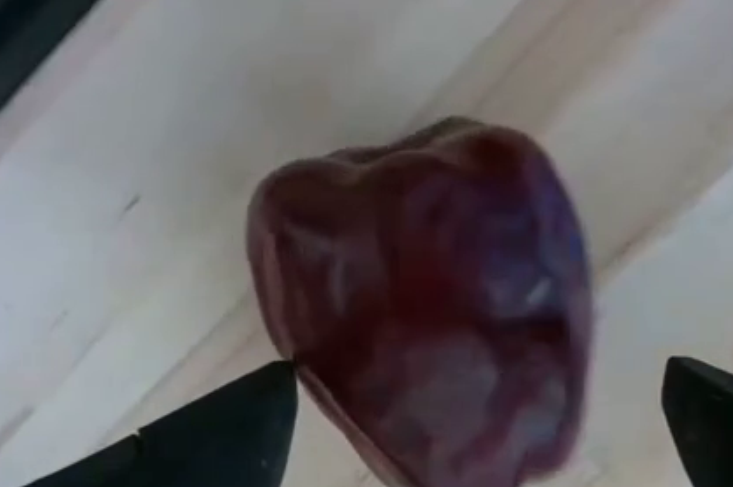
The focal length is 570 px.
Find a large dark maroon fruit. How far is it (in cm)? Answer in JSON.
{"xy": [418, 258], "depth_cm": 9.5}
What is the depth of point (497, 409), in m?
0.105
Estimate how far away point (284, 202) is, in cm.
10.1
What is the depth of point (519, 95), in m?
0.151
